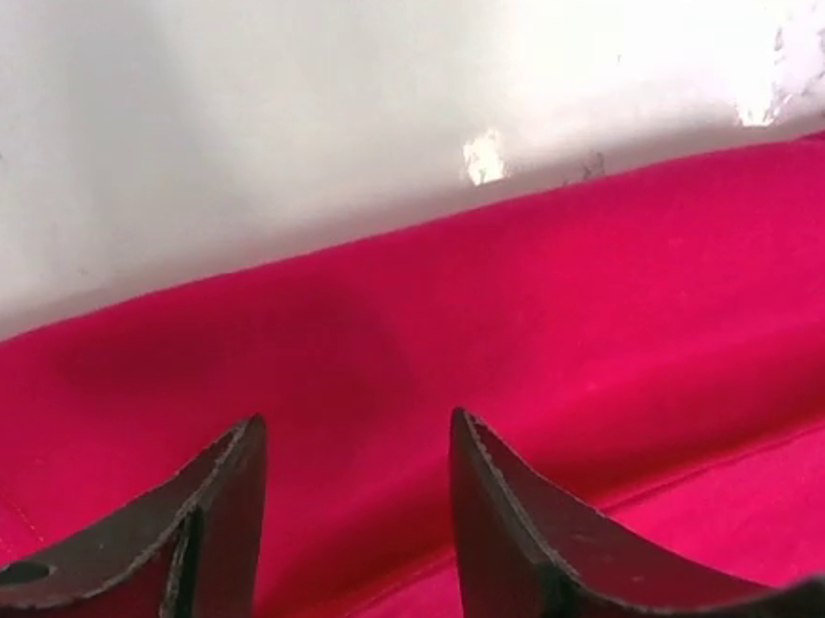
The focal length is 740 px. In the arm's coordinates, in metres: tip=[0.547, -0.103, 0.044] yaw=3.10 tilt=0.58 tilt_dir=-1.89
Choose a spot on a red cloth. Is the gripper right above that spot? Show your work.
Red cloth: at (711, 341)
Going straight down, the gripper lands at: (342, 396)
Offset right in the picture: about 0.090 m
Offset up in the picture: about 0.007 m
Picture right, in the arm's axes = (cos(yaw), sin(yaw)) = (cos(3.10), sin(3.10)) = (-0.999, 0.042)
Picture up, in the arm's axes = (-sin(yaw), cos(yaw)) = (-0.042, -0.999)
Move = offset right * picture right + offset up * picture up = 0.090 * (-0.999, 0.042) + 0.007 * (-0.042, -0.999) = (-0.090, -0.003) m
Goal = tip + move = (0.547, -0.103) + (-0.090, -0.003) = (0.457, -0.106) m
Distance to move = sqrt((-0.090)^2 + (-0.003)^2) = 0.090 m
Lined up (within 0.02 m)? 0.090 >= 0.02, so no
